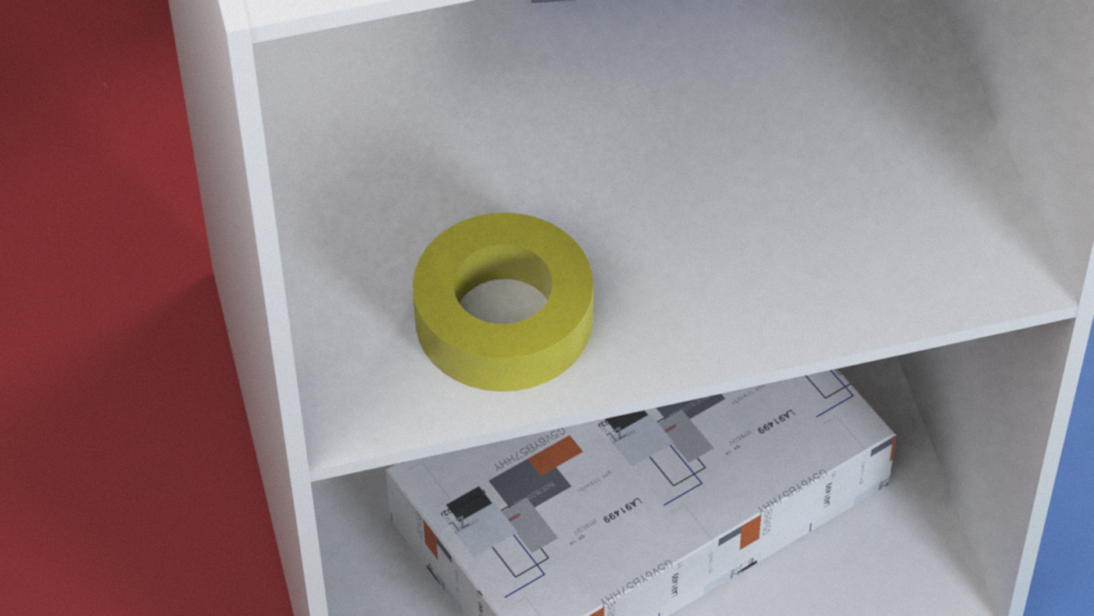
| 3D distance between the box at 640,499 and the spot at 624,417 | 4 centimetres |
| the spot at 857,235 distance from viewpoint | 101 centimetres |
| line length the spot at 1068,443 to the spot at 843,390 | 10 centimetres |
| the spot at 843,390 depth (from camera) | 118 centimetres |
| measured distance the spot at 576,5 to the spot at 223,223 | 15 centimetres |
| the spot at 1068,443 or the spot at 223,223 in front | the spot at 223,223 |
